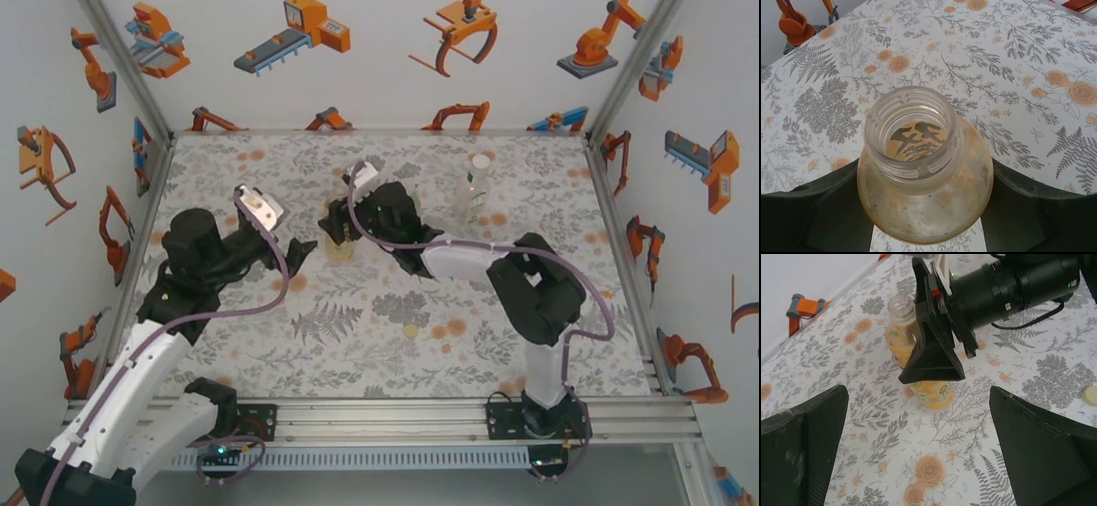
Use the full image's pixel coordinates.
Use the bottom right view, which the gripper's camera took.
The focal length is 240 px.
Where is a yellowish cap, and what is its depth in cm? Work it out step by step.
Location: (1094, 394)
Endpoints: (1094, 385), (1094, 406)
Size in pixels = 406 - 385 = 21 px
Actual size ≈ 3.2 cm
Depth = focal length × actual size / size in pixels = 240 × 3.2 / 21 = 36.6 cm
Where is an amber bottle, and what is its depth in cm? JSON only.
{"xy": [933, 392], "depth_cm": 32.9}
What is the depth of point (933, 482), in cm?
35.9
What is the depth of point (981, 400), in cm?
40.3
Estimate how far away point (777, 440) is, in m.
0.078
